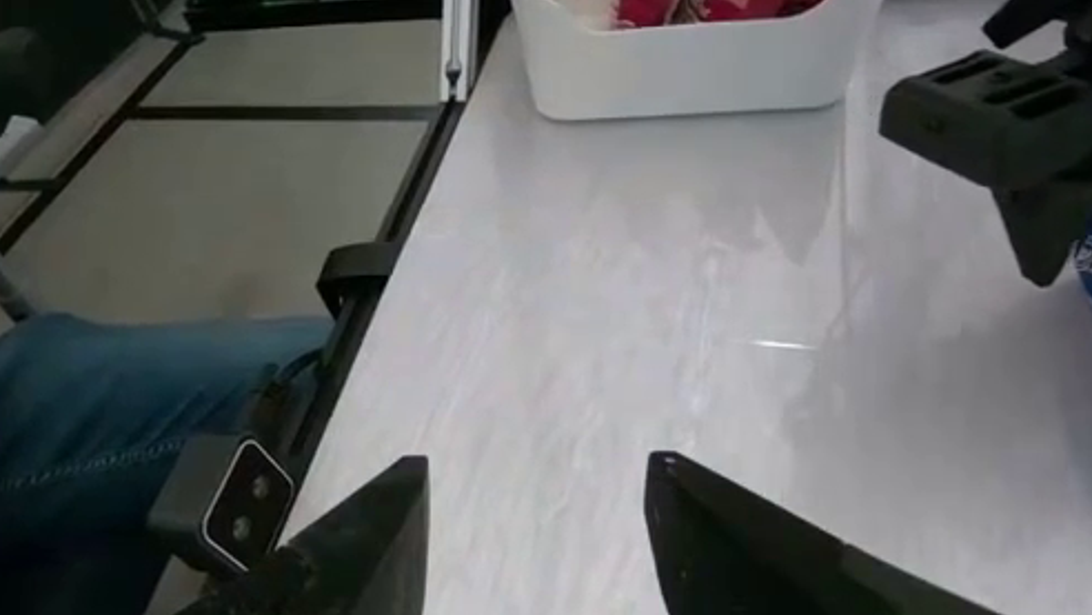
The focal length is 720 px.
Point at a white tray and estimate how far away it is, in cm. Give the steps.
Position in the image: (766, 65)
Edge pixels: (522, 37), (864, 37)
Apparent size = 864 − 522 = 342 px
Physical size ≈ 17.6 cm
Depth = focal length × physical size ÷ apparent size = 720 × 17.6 ÷ 342 = 37.1 cm
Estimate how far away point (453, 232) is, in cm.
38.9
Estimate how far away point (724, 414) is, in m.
0.292
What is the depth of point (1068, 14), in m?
0.236
